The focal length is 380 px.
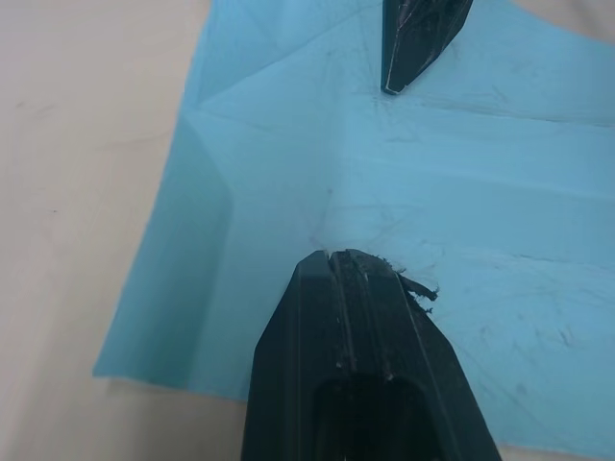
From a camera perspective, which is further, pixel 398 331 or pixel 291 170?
pixel 291 170

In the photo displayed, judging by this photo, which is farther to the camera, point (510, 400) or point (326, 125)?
point (326, 125)

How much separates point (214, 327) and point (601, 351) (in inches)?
3.48

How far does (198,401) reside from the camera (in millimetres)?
77

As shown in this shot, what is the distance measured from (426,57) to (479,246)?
0.063m

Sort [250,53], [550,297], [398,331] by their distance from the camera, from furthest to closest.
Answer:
[250,53]
[550,297]
[398,331]

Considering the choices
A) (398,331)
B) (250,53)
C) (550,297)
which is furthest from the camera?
(250,53)

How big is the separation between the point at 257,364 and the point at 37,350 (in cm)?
6.1

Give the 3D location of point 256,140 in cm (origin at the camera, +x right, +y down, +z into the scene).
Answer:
(-1.5, -2.6, 11.2)

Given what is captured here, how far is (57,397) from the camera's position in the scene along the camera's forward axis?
3.28 inches

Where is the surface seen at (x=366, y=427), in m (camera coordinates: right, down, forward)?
(0.009, 0.030, 0.056)

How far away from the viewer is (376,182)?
0.108 meters

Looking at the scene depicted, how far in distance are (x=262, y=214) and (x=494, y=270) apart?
2.43 inches

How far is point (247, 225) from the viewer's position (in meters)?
0.101

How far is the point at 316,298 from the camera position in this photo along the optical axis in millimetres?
67

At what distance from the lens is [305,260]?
7.9 cm

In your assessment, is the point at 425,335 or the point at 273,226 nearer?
the point at 425,335

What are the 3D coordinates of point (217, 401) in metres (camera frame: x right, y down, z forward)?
(-0.019, 0.036, 0.077)

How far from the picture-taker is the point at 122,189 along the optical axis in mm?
109

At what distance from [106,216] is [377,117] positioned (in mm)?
85

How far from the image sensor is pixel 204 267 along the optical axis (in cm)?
9.4

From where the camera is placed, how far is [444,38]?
0.118m
